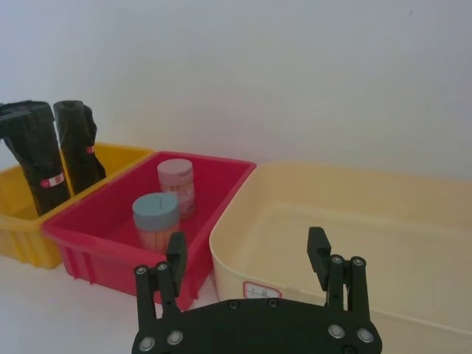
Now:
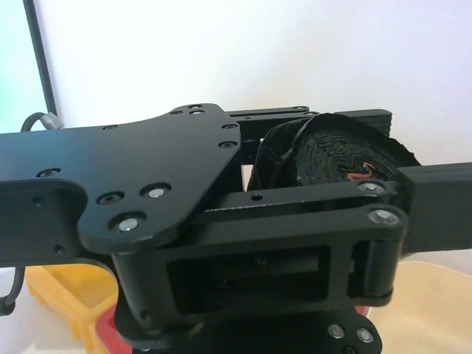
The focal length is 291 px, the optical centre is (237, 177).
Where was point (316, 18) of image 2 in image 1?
out of view
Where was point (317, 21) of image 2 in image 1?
out of view
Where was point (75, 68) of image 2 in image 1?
out of view
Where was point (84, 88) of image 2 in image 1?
out of view
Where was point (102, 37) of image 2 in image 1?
out of view
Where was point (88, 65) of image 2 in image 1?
out of view
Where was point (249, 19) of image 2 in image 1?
out of view
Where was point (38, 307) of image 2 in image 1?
out of view
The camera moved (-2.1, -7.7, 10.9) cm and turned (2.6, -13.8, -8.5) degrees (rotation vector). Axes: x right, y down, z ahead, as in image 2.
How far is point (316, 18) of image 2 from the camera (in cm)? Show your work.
In image 1: out of view, so can't triangulate
Depth ≈ 34.7 cm
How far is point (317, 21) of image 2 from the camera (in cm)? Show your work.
In image 1: out of view, so can't triangulate
Depth ≈ 34.7 cm
